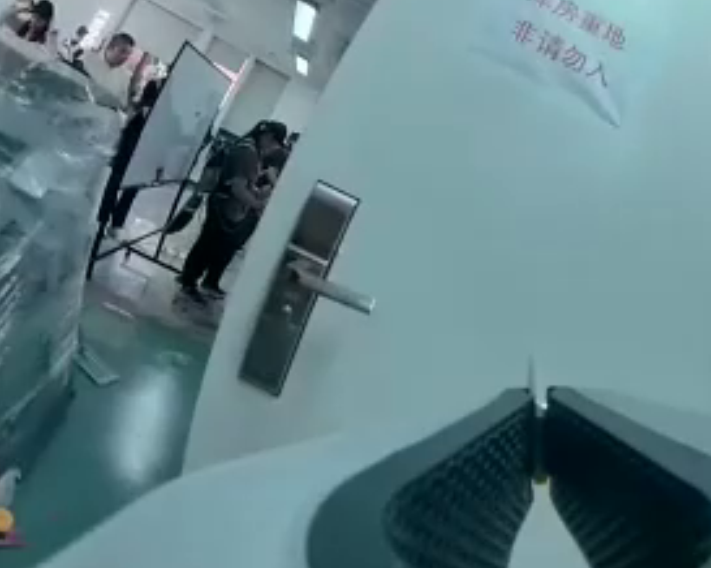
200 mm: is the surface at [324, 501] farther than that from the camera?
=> Nope.
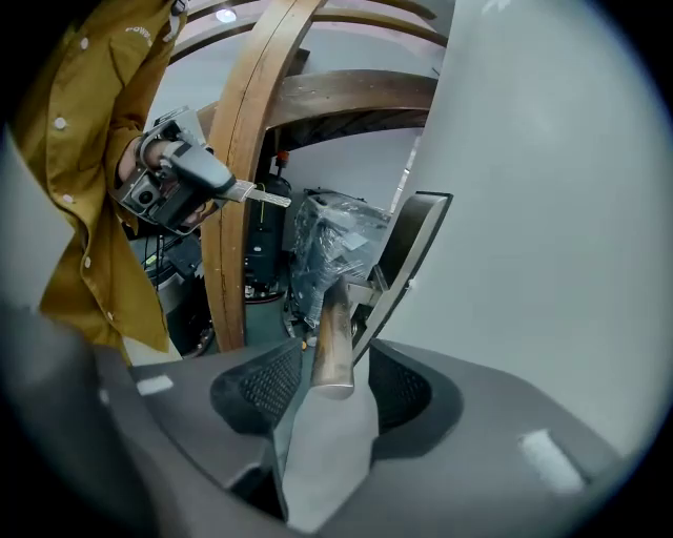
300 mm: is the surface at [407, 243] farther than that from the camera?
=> Nope.
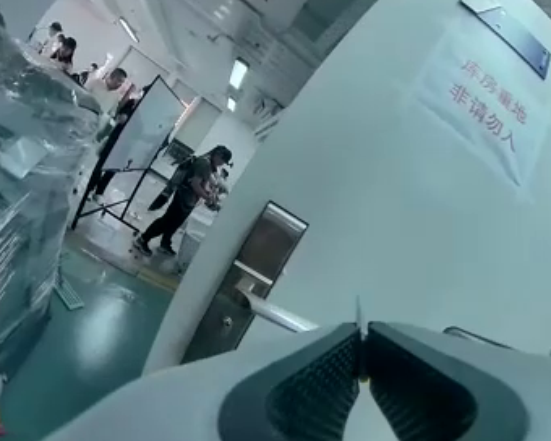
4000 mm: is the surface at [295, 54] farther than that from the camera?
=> Nope.
